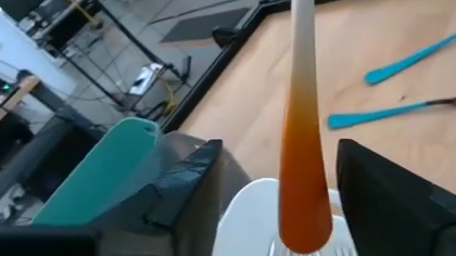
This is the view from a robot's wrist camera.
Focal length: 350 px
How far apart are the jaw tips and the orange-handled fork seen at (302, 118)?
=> Approximately 0.02 m.
